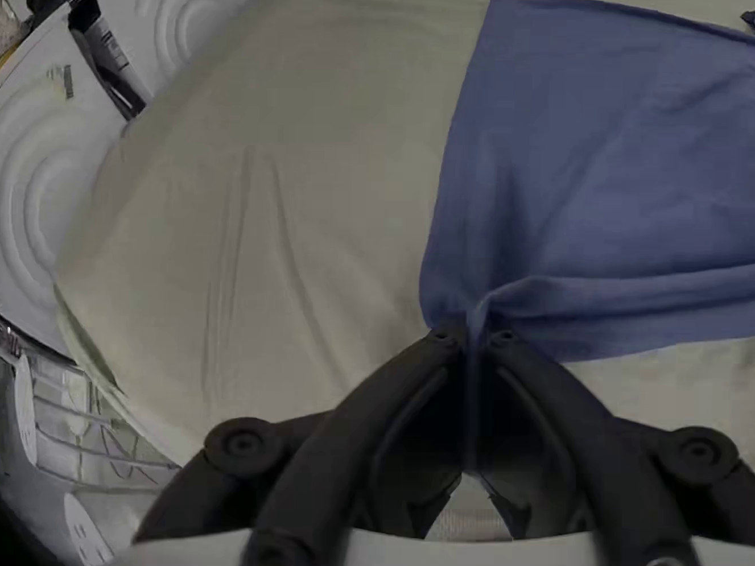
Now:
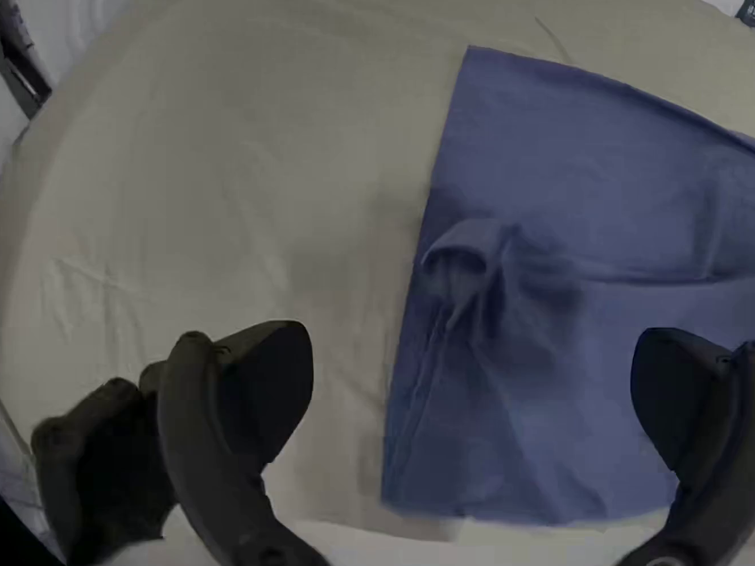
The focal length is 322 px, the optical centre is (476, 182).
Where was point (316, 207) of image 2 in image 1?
[408, 77]
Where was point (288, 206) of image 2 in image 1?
[389, 80]
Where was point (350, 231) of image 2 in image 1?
[430, 83]
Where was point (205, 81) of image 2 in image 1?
[312, 45]
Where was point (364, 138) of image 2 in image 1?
[433, 47]
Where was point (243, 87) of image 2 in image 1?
[344, 41]
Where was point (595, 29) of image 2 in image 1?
out of view
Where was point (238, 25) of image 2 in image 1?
[326, 18]
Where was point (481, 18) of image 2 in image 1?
out of view
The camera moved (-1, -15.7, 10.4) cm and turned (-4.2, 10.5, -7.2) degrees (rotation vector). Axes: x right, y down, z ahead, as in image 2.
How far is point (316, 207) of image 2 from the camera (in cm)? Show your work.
Match in image 1: (408, 77)
Lens distortion: too large to triangulate
Depth by eye ≈ 18.5 cm
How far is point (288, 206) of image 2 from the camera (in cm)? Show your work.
Match in image 1: (389, 80)
Lens distortion: too large to triangulate
Depth by eye ≈ 18.2 cm
